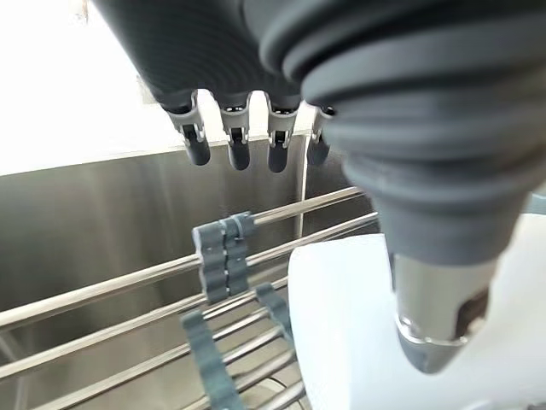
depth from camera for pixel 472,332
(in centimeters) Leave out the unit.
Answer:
7.0
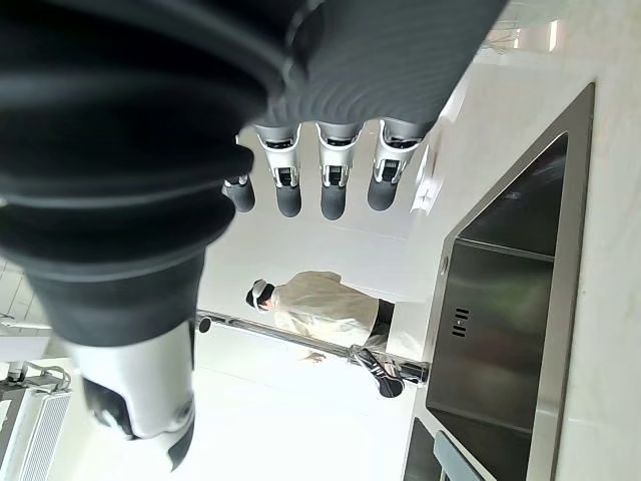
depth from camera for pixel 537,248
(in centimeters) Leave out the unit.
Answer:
44.9
